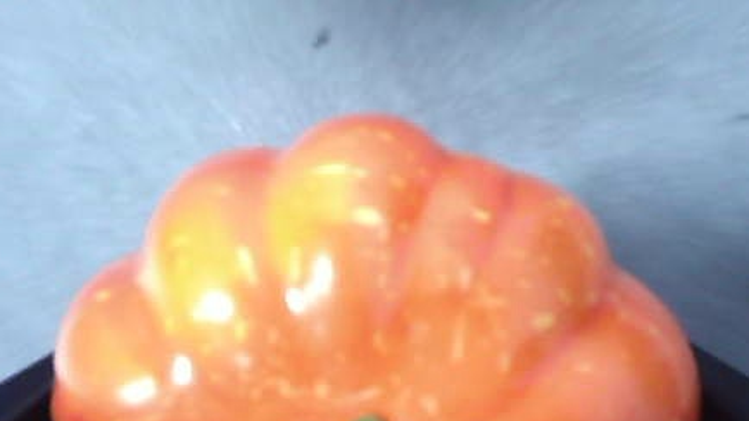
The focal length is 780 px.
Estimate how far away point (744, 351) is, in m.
0.199
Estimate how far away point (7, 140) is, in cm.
20.8
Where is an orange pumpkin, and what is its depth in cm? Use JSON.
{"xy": [321, 283], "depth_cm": 7.7}
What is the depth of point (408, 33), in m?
0.210
